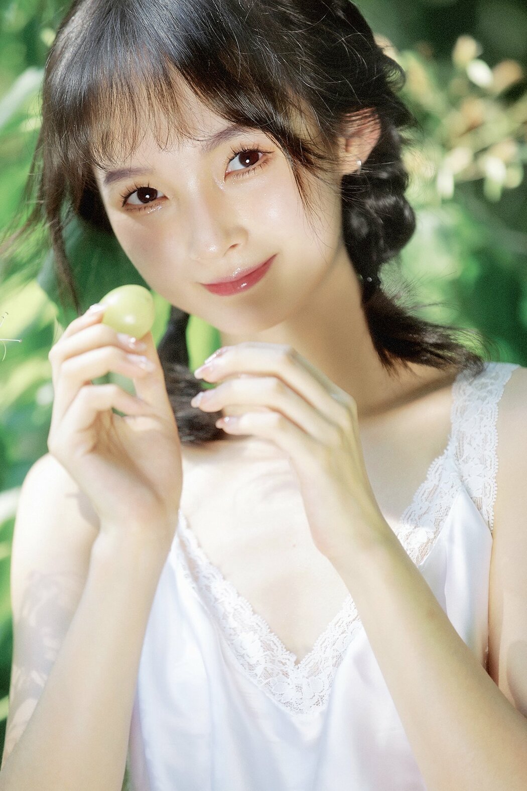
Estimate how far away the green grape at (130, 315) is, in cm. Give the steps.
Edge pixels: (99, 304), (154, 304)
Physical span ~ 3.0 cm
Apparent span = 154 - 99 = 55 px
Focal length ~ 5290 px
Depth = focal length * physical span / apparent span = 5290 * 3.0 / 55 = 288.5 cm
